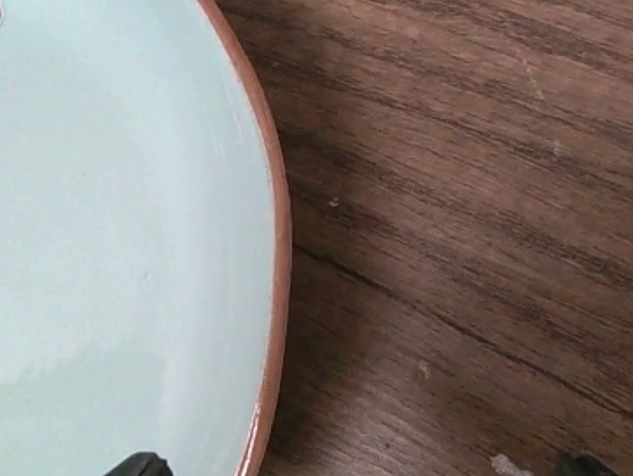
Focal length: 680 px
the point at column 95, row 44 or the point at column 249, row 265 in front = The point at column 249, row 265.
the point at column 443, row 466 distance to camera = 13.2 centimetres.
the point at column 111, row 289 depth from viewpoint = 16.0 centimetres.
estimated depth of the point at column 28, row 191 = 17.4 centimetres.
